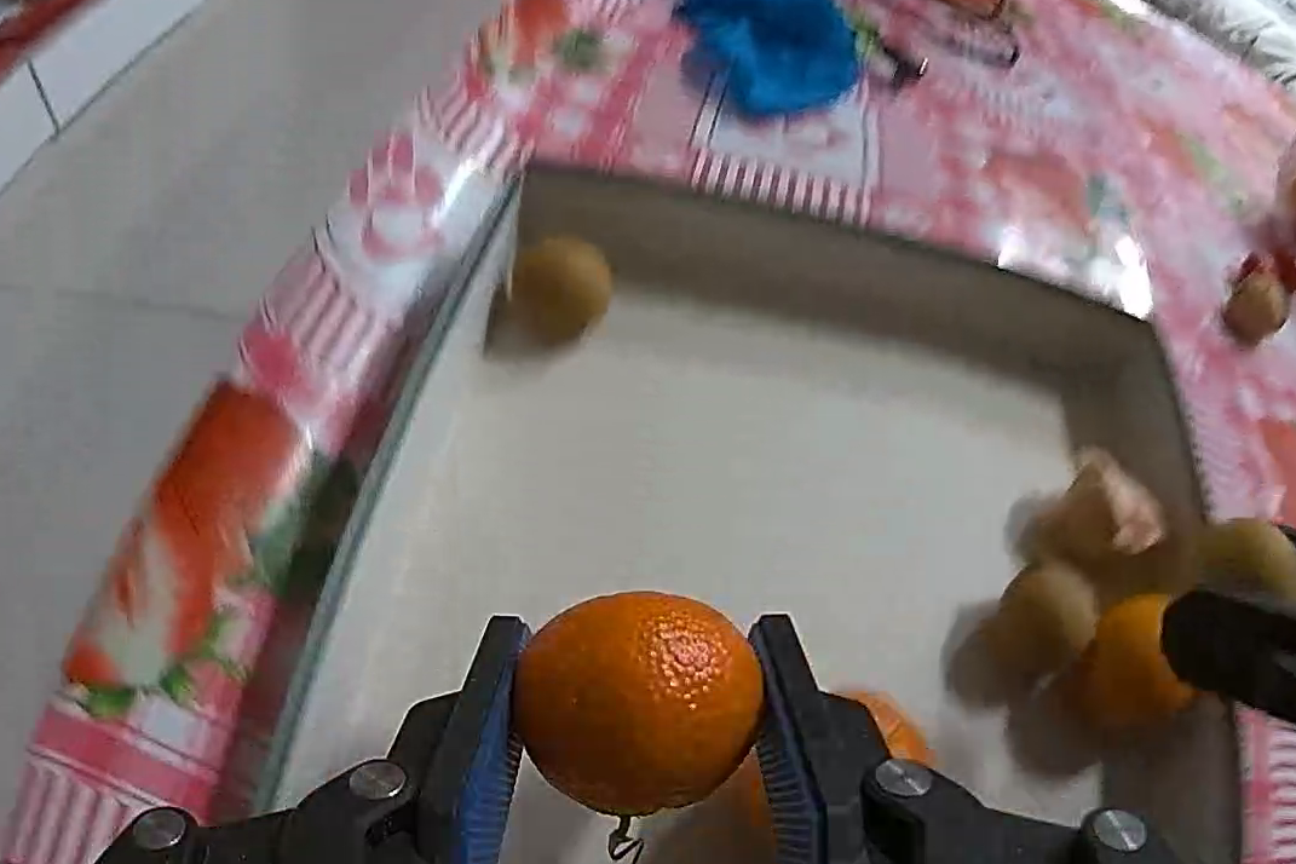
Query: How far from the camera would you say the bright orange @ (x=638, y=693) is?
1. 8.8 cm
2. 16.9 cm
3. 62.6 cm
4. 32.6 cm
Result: 1. 8.8 cm
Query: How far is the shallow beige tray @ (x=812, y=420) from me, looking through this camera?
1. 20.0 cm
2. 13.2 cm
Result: 1. 20.0 cm
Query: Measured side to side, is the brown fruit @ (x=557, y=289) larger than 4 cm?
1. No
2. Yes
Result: 1. No
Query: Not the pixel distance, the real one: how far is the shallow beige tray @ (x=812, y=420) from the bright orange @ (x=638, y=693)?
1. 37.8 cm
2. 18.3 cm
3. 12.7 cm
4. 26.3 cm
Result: 3. 12.7 cm
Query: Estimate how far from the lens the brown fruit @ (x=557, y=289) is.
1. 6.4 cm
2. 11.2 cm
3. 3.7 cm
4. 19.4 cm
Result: 4. 19.4 cm
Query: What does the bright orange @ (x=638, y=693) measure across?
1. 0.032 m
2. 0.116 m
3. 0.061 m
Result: 1. 0.032 m
